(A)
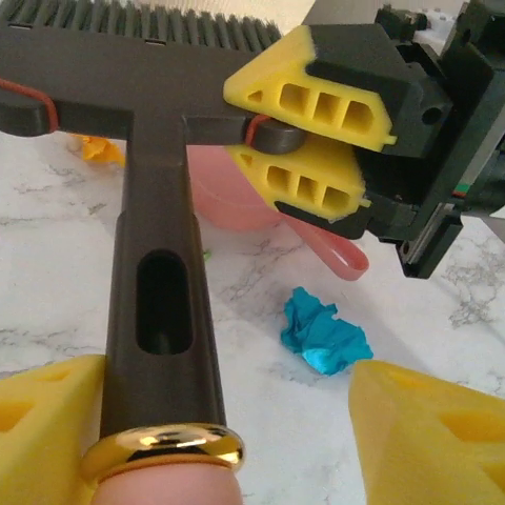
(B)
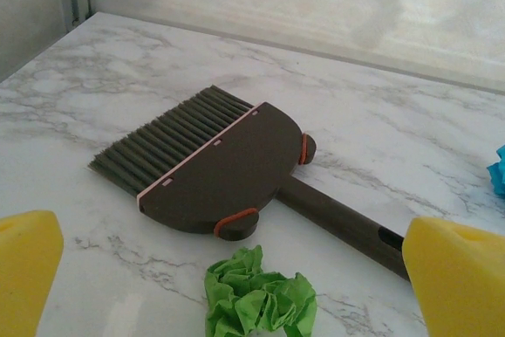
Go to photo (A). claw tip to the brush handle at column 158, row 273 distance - 1 inch
